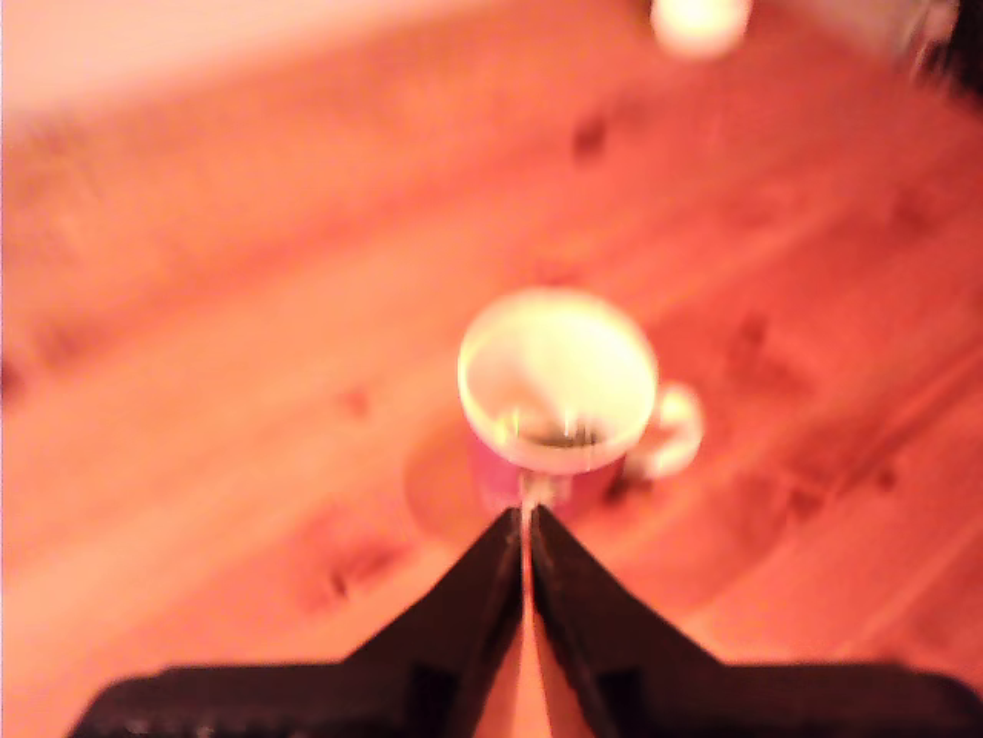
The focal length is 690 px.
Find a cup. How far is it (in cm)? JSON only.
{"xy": [561, 392], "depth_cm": 33.8}
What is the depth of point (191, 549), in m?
0.318
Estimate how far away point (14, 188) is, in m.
0.445
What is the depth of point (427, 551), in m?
0.324
